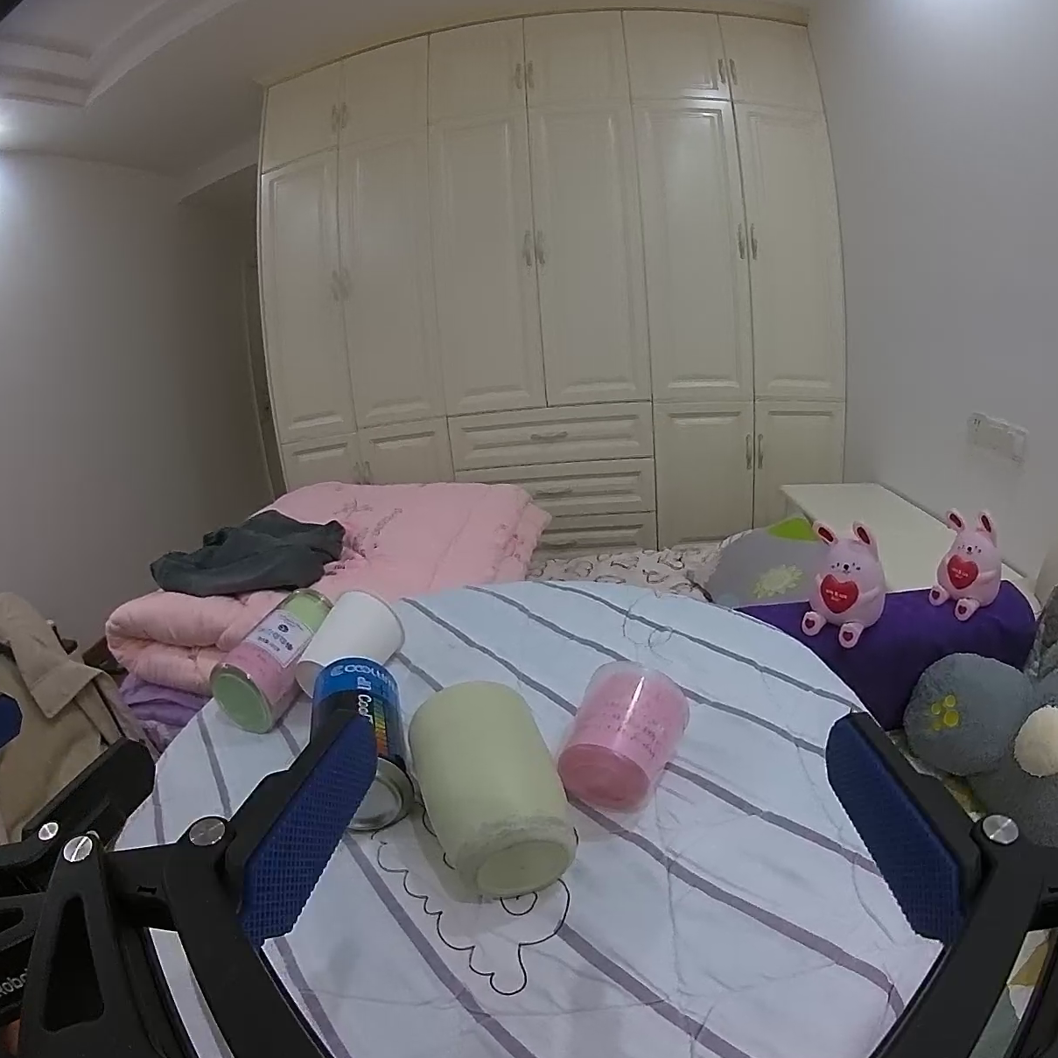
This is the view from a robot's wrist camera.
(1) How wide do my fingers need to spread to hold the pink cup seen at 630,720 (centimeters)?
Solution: 5.8 centimeters
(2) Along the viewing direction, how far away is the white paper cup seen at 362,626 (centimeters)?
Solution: 39.6 centimeters
